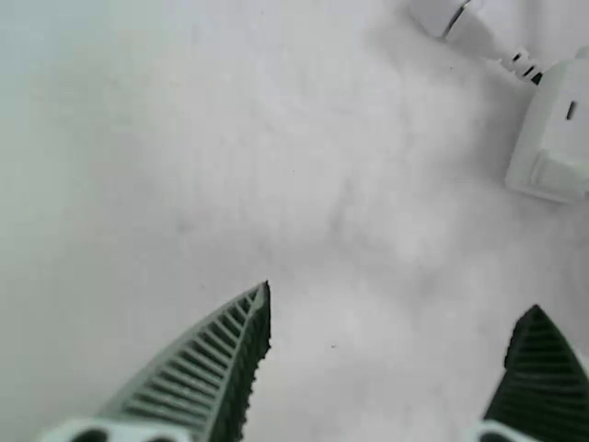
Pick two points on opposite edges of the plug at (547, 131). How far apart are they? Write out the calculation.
Real size ≈ 4.6 cm
Endpoints: (547, 72), (547, 198)
Apparent size = 198 − 72 = 126 px
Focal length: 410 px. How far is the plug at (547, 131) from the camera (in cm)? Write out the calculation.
Distance from the camera = focal length × real size ÷ apparent size = 410 × 4.6 ÷ 126 = 15.0 cm
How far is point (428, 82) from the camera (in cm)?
17.8
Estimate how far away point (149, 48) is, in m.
0.195
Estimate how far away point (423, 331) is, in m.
0.166
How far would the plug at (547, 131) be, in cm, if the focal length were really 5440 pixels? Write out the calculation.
Distance from the camera = focal length × real size ÷ apparent size = 5440 × 4.6 ÷ 126 = 198.6 cm
